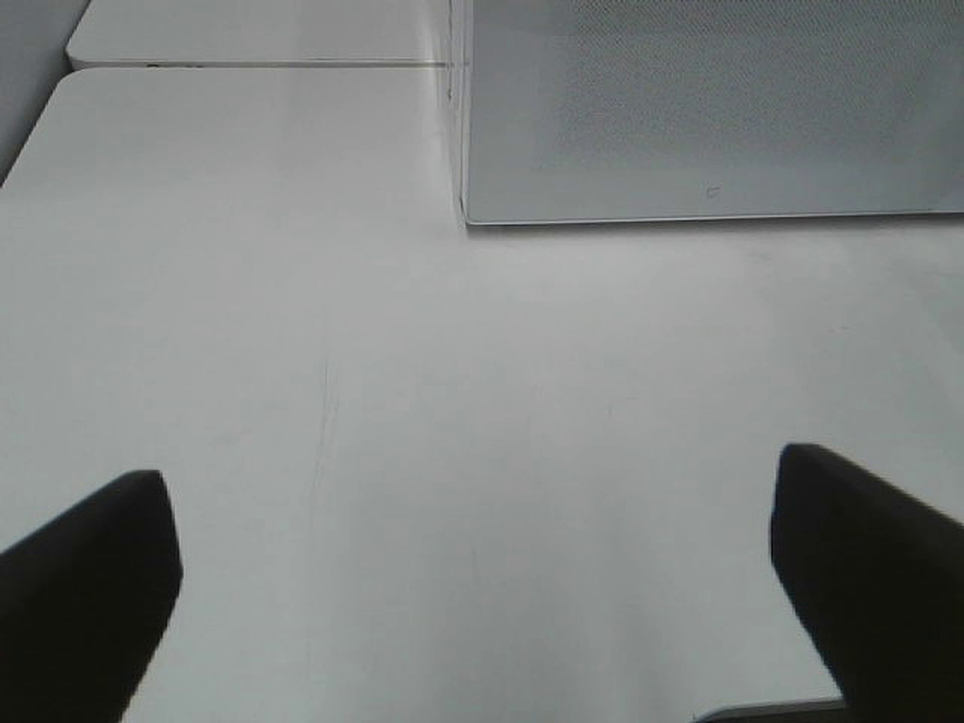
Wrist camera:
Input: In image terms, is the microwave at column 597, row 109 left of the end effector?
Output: No
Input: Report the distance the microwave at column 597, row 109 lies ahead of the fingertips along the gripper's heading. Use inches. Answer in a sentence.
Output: In the pointing direction, the distance still to close between the jaws and the microwave at column 597, row 109 is 14.8 inches.
